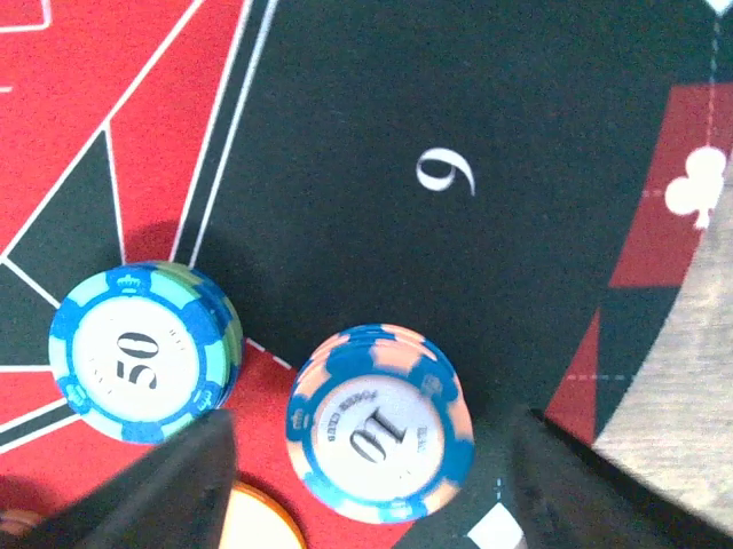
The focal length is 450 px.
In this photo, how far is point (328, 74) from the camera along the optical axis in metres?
0.097

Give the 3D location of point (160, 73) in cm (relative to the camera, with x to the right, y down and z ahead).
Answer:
(-4.5, -4.5, 9.9)

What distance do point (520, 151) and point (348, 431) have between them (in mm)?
71

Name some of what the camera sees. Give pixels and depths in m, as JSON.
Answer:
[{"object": "mat", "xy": [378, 172], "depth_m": 0.099}]

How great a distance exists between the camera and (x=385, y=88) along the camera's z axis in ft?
0.316

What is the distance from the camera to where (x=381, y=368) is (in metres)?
0.092

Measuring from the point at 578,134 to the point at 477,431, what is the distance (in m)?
0.072

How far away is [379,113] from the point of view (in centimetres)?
9.7

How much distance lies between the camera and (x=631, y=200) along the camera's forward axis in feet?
0.318

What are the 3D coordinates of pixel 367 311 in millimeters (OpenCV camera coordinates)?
(1, 9, 105)

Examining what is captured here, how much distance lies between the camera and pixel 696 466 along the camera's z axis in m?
0.108

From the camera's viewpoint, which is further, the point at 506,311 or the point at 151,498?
the point at 506,311

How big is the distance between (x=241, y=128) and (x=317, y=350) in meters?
0.053

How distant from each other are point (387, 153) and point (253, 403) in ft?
0.223

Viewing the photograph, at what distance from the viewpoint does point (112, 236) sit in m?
0.106

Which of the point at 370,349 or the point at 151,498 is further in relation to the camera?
the point at 370,349

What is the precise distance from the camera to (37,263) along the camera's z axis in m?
0.108

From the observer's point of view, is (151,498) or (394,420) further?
(394,420)
